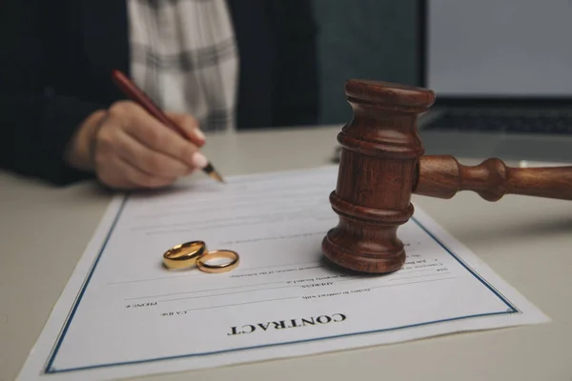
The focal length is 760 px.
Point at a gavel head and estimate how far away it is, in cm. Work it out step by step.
Location: (376, 175)
Endpoints: (360, 270), (391, 84)
Apparent size = sqrt((391 - 360)^2 + (270 - 84)^2) = 189 px
Physical size ≈ 9.1 cm
Distance from the camera = focal length * physical size / apparent size = 760 * 9.1 / 189 = 36.6 cm
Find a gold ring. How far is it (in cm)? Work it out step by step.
Location: (184, 254)
Endpoints: (163, 262), (206, 246)
Apparent size = sqrt((206 - 163)^2 + (262 - 246)^2) = 46 px
Physical size ≈ 2.4 cm
Distance from the camera = focal length * physical size / apparent size = 760 * 2.4 / 46 = 39.7 cm
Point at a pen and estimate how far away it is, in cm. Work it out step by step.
Location: (157, 113)
Endpoints: (112, 71), (223, 180)
Apparent size = sqrt((223 - 112)^2 + (180 - 71)^2) = 156 px
Physical size ≈ 10.7 cm
Distance from the camera = focal length * physical size / apparent size = 760 * 10.7 / 156 = 52.1 cm
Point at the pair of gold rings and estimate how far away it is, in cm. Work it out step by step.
Location: (199, 257)
Endpoints: (163, 254), (238, 261)
Apparent size = sqrt((238 - 163)^2 + (261 - 254)^2) = 75 px
Physical size ≈ 3.9 cm
Distance from the camera = focal length * physical size / apparent size = 760 * 3.9 / 75 = 39.5 cm
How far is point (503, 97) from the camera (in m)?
0.648
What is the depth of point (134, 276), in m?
0.382
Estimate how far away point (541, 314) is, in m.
0.339
